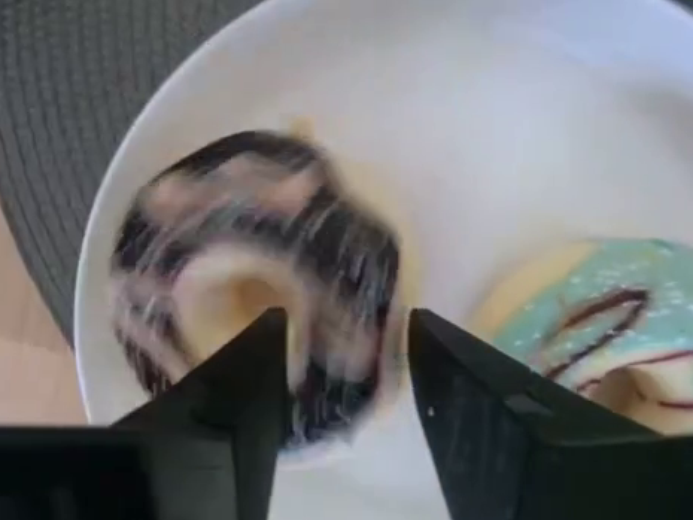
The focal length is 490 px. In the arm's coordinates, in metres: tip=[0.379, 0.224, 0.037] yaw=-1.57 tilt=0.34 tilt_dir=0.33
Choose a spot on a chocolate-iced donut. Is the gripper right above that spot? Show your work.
Chocolate-iced donut: at (251, 279)
Going straight down, the gripper lands at: (348, 345)
Gap right in the image ≈ -0.022 m
Gap up in the image ≈ 0.014 m
Image right, in the arm's axes = (cos(yaw), sin(yaw)) = (cos(-1.57), sin(-1.57)) = (0.001, -1.000)
Image up, in the arm's axes = (-sin(yaw), cos(yaw)) = (1.000, 0.001)
Move = gap right * image right + gap up * image up = -0.022 * (0.001, -1.000) + 0.014 * (1.000, 0.001) = (0.014, 0.022) m
New position = tip + move = (0.379, 0.224) + (0.014, 0.022) = (0.393, 0.246) m
Length of the move = sqrt(0.014^2 + 0.022^2) = 0.026 m
Lined up (within 0.02 m)? 0.026 >= 0.02, so no
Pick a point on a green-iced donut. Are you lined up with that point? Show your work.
Green-iced donut: at (638, 331)
Going straight down, the gripper lands at: (348, 345)
Gap right in the image ≈ 0.066 m
Gap up in the image ≈ 0.003 m
Image right, in the arm's axes = (cos(yaw), sin(yaw)) = (cos(-1.57), sin(-1.57)) = (0.001, -1.000)
Image up, in the arm's axes = (-sin(yaw), cos(yaw)) = (1.000, 0.001)
Move = gap right * image right + gap up * image up = 0.066 * (0.001, -1.000) + 0.003 * (1.000, 0.001) = (0.003, -0.066) m
New position = tip + move = (0.379, 0.224) + (0.003, -0.066) = (0.382, 0.158) m
Length of the move = sqrt(0.003^2 + (-0.066)^2) = 0.066 m
Lined up (within 0.02 m)? 0.066 >= 0.02, so no
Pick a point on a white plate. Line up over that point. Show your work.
White plate: at (497, 131)
Going straight down, the gripper lands at: (348, 345)
Gap right in the image ≈ 0.040 m
Gap up in the image ≈ 0.054 m
Image right, in the arm's axes = (cos(yaw), sin(yaw)) = (cos(-1.57), sin(-1.57)) = (0.001, -1.000)
Image up, in the arm's axes = (-sin(yaw), cos(yaw)) = (1.000, 0.001)
Move = gap right * image right + gap up * image up = 0.040 * (0.001, -1.000) + 0.054 * (1.000, 0.001) = (0.054, -0.040) m
New position = tip + move = (0.379, 0.224) + (0.054, -0.040) = (0.433, 0.184) m
Length of the move = sqrt(0.054^2 + (-0.040)^2) = 0.067 m
Lined up to begin with (within 0.02 m)? 0.067 >= 0.02, so no
